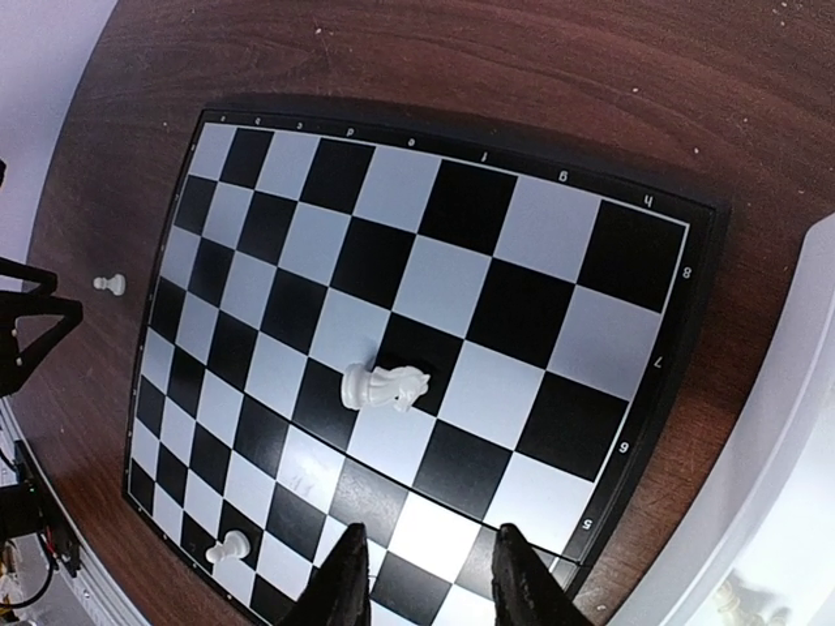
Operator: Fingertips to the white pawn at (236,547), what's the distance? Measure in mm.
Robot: 159 millimetres
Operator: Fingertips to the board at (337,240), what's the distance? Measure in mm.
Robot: 130 millimetres
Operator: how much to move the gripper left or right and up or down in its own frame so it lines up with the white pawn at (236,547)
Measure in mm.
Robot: 100 millimetres to the left and 105 millimetres down
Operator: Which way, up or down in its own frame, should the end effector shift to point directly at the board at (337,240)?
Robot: up
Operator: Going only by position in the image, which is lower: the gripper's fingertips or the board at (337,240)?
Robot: the gripper's fingertips
